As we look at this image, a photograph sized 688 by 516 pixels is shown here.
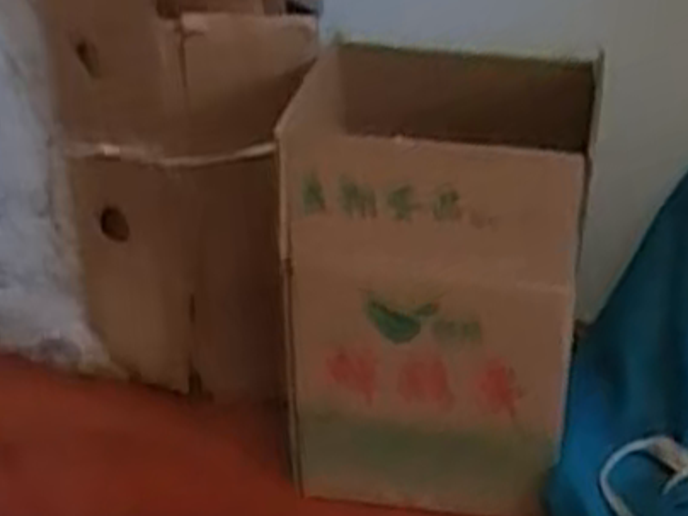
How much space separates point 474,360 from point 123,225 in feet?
1.614

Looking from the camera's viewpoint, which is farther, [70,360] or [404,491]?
[70,360]

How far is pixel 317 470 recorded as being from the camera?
147.4 cm

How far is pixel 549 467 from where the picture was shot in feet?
4.626

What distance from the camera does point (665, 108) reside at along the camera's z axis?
4.865ft

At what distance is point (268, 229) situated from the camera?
144.1 centimetres

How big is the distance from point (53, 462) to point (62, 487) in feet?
0.156

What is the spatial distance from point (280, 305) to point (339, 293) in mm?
131

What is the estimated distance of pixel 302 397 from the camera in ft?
4.753

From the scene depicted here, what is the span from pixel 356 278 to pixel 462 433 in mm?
222

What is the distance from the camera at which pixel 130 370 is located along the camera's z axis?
1.720 meters

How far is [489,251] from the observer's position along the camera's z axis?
1.304 meters

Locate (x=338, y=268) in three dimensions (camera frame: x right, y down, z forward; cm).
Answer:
(-0.6, 1.1, 135.4)

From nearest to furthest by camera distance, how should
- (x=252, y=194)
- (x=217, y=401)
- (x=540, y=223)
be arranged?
(x=540, y=223) → (x=252, y=194) → (x=217, y=401)

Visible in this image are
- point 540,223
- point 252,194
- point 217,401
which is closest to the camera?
point 540,223

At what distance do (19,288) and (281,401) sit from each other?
483 millimetres

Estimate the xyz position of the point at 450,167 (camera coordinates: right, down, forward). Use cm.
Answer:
(10.5, -8.9, 126.7)

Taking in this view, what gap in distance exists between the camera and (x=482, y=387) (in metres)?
1.387

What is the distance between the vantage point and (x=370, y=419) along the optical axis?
143.7cm

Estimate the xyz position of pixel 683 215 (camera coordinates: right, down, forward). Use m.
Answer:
(0.409, -0.052, 1.522)

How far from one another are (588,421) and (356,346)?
0.350 meters

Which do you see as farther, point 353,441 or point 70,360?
point 70,360
